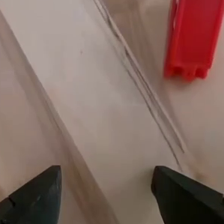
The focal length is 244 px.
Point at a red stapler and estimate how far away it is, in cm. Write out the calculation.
Position in the image: (195, 34)
Opposite edges: (168, 35), (217, 41)
Span in pixels = √((217 - 168)² + (41 - 35)²) = 49 px
Actual span ≈ 1.8 cm
Depth = focal length · actual span / span in pixels = 244 · 1.8 / 49 = 9.0 cm
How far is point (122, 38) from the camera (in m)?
0.10
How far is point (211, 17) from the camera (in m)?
0.09
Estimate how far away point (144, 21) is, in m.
0.10
